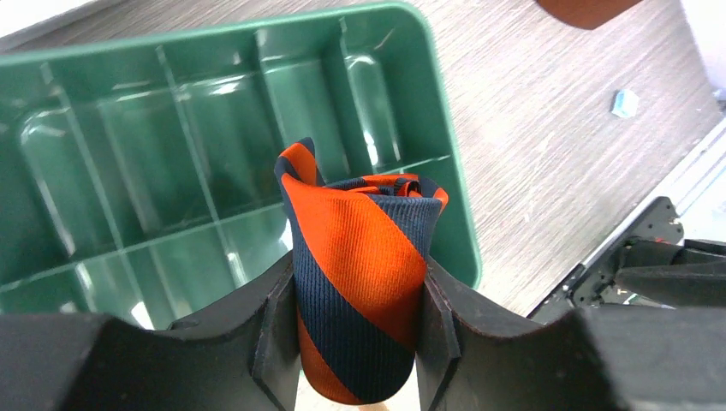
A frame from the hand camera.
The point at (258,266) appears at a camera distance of 32.5 centimeters.
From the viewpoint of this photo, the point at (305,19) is 24.1 centimeters away.
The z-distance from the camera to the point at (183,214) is 30.2 centimeters.
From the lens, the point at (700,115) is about 50.3 centimeters away.
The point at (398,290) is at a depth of 10.7 centimeters.
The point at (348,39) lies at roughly 29.9 centimeters from the camera.
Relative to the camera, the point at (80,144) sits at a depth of 27.4 centimeters.
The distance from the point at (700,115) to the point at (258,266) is 60.9 centimeters.
